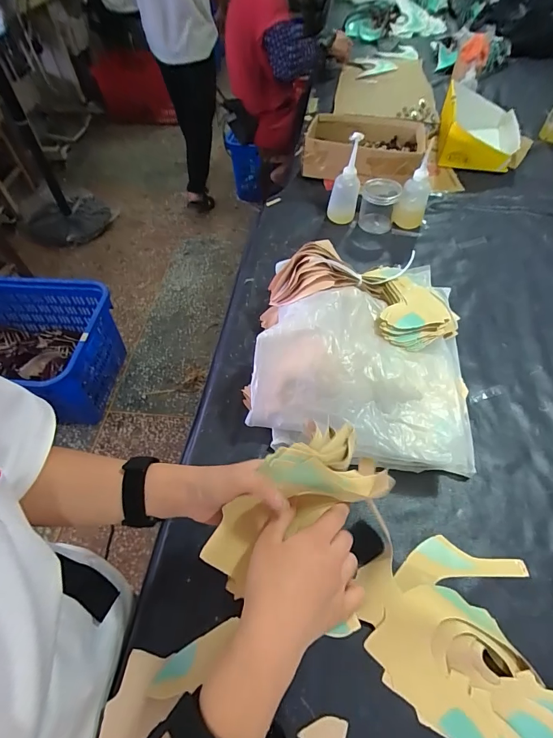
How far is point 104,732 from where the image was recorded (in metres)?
0.364

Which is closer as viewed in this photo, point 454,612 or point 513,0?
point 454,612

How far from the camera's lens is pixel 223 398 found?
59.8cm

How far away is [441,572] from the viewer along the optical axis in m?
0.454

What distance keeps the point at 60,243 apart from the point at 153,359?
1049mm

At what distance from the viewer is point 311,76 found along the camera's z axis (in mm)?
1506

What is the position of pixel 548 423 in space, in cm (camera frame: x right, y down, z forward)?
(42.3, 8.5, 57.1)

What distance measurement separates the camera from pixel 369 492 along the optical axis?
36.1cm

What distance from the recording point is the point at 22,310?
1514 mm

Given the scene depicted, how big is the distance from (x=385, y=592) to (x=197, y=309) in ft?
5.039

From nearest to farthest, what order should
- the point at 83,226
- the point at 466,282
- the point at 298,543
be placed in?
1. the point at 298,543
2. the point at 466,282
3. the point at 83,226

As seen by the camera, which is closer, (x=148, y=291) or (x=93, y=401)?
(x=93, y=401)

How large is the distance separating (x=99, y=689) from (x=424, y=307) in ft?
2.099

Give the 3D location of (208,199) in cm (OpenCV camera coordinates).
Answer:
(-41.1, -103.0, 223.9)

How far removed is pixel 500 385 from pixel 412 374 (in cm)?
19.8

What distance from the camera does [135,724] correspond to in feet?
1.197

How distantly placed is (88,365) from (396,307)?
1.144 m

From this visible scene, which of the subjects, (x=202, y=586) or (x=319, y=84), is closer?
(x=202, y=586)

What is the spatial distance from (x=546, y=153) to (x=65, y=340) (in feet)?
5.552

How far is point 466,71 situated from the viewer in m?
1.106

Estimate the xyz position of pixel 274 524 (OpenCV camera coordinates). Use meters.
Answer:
(-0.002, 0.135, 0.318)

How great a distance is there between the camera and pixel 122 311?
1.787 meters

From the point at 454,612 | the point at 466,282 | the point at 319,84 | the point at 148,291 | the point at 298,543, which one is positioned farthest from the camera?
the point at 148,291
